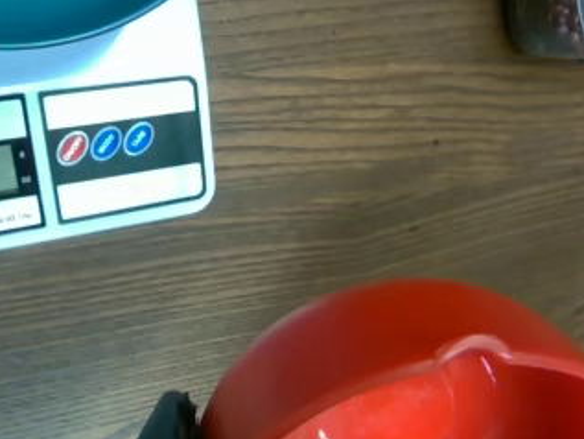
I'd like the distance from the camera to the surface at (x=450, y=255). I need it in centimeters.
It's about 36.8 cm away.
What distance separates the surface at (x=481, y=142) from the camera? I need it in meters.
0.370 m from the camera.
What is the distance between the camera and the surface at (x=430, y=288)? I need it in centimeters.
I'd say 8.4 cm.
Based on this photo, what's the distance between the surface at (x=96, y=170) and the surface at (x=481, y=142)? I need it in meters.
The distance is about 0.231 m.
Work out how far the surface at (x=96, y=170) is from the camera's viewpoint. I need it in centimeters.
Depth: 24.8 cm.
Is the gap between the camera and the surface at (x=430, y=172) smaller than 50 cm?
yes
